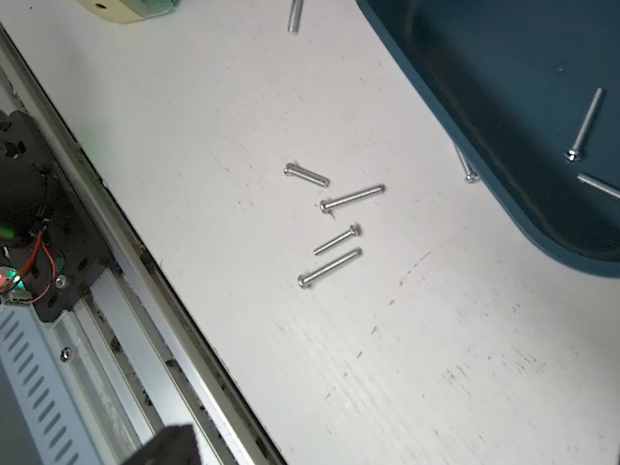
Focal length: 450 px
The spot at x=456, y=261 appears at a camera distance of 258 mm.
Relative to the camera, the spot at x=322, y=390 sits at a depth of 284 mm.
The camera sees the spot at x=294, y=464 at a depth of 283 mm.
